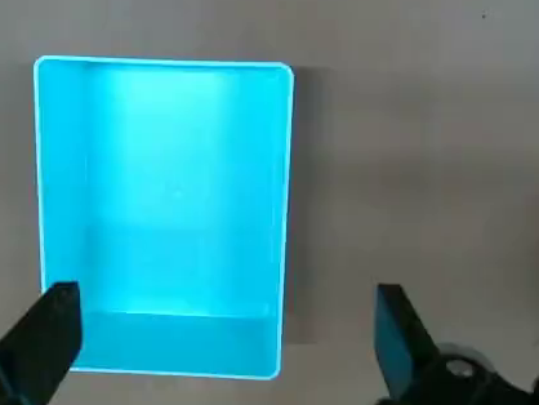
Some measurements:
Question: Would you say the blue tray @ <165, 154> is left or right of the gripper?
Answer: left

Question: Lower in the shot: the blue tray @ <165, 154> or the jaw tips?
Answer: the jaw tips

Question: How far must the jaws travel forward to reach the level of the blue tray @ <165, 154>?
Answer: 16.5 inches

